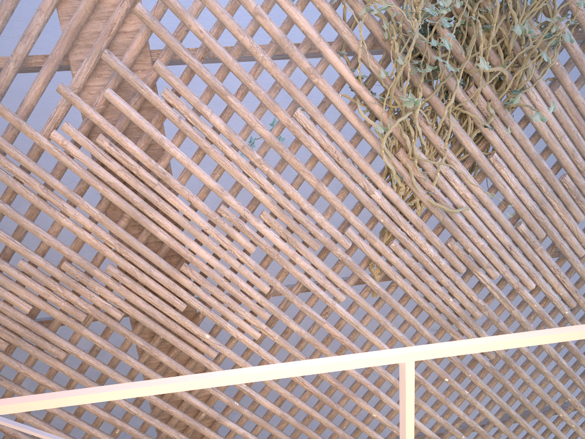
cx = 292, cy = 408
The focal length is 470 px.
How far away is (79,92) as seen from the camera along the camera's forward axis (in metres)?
1.46

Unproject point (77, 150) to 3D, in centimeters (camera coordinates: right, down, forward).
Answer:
(-66, -80, 146)

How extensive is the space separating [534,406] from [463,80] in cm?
139

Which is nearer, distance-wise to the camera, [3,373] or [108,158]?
[108,158]

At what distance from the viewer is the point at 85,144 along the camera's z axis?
1452 millimetres

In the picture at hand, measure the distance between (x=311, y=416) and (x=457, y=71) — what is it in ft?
4.47

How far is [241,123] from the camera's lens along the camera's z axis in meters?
2.81

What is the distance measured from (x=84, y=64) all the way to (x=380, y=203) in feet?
3.41

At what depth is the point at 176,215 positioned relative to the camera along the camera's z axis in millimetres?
1582

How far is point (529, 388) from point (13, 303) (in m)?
3.55

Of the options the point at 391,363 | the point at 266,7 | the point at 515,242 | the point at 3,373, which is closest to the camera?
the point at 391,363

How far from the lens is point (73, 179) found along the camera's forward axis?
2819mm

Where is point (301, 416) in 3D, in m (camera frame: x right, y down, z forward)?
(0.07, 0.06, 3.60)

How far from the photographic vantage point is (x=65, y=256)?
156 centimetres

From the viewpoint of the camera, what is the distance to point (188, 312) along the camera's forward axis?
180 centimetres

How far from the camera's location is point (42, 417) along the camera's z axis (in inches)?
133

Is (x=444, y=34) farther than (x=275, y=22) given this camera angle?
No

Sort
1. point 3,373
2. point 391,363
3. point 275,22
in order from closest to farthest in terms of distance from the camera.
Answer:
point 391,363 < point 275,22 < point 3,373

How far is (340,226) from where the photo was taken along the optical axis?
1780 mm

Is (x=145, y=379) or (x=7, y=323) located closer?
(x=7, y=323)

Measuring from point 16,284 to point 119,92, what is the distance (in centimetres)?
70

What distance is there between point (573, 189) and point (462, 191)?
48 centimetres

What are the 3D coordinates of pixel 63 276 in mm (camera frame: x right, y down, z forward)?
(-767, -443, 1576)
